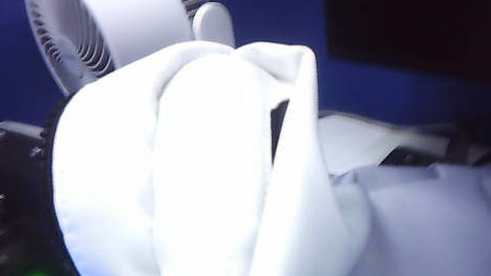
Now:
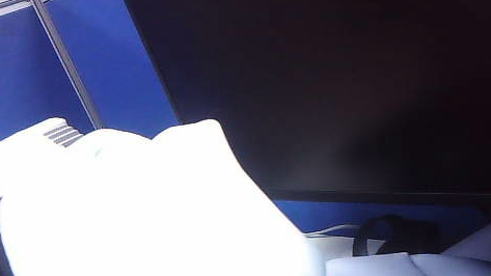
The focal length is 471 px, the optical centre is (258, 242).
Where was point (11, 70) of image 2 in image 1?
out of view
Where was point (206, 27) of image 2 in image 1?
out of view
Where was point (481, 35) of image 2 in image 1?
out of view
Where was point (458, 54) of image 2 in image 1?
out of view
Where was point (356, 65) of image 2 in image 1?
out of view
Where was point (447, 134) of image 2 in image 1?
out of view
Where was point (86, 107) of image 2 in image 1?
out of view
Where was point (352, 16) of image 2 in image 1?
out of view
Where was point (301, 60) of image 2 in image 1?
out of view
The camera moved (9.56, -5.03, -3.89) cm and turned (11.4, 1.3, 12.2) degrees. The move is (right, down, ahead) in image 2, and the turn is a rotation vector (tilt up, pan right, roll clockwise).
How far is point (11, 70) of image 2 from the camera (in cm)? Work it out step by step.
In image 1: out of view, so can't triangulate
Depth: about 73.7 cm
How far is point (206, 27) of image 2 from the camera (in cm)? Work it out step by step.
In image 1: out of view, so can't triangulate
Depth: about 39.0 cm
